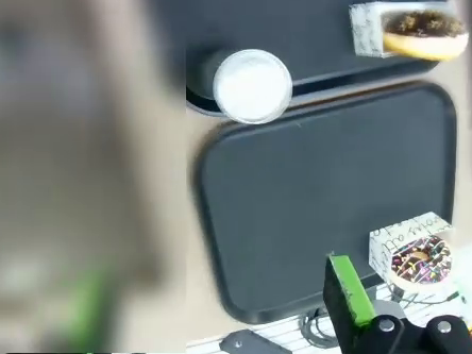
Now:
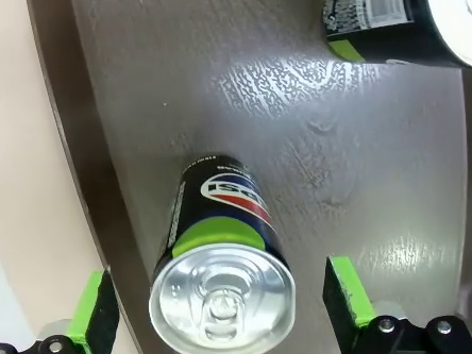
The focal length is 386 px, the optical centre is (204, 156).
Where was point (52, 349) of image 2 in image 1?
on the gripper
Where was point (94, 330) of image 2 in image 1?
on the gripper
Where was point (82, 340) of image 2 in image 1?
on the gripper
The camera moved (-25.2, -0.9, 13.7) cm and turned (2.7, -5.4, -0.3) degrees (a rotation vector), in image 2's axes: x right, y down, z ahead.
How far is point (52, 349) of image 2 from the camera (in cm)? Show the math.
Match in image 1: it moves with the camera, so can't triangulate
Depth by eye: about 9.3 cm
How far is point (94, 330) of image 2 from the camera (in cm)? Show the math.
Match in image 1: it moves with the camera, so can't triangulate
Depth by eye: about 10.6 cm
